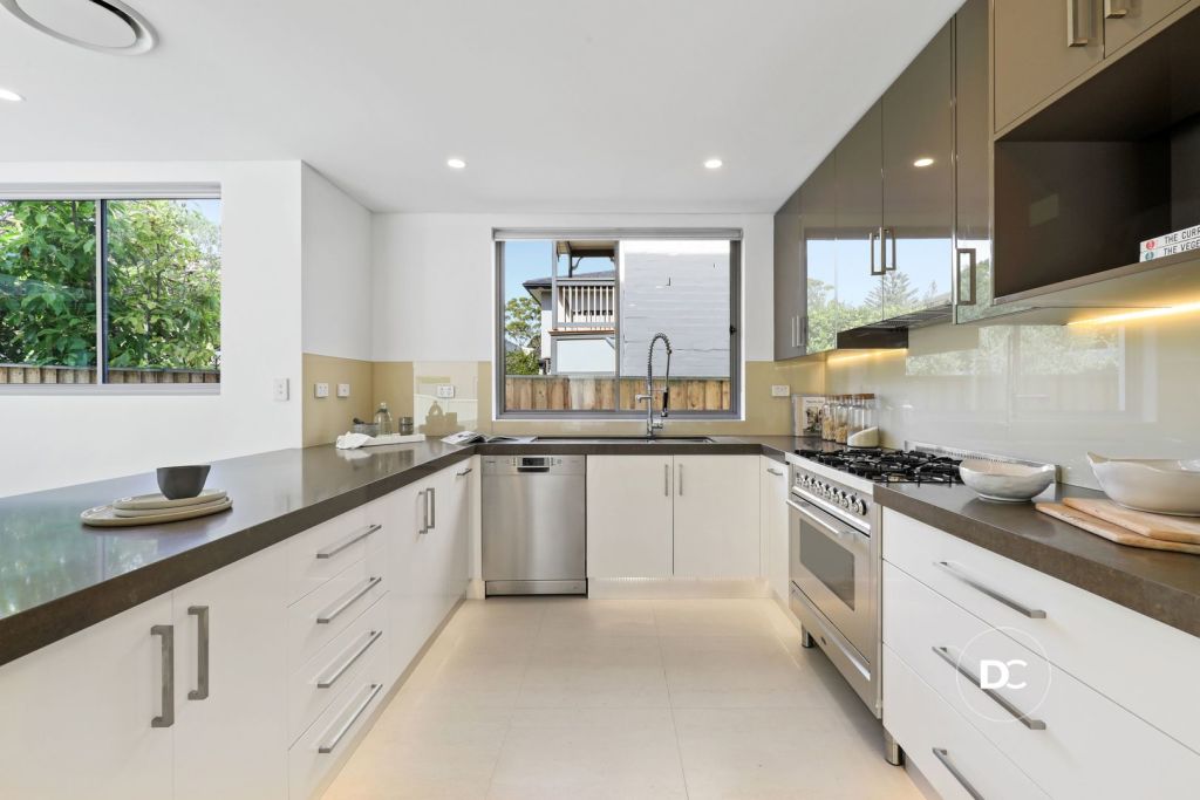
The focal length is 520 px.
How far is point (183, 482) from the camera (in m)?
1.275
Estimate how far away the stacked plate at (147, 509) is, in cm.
118.9
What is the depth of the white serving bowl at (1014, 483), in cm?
134.8
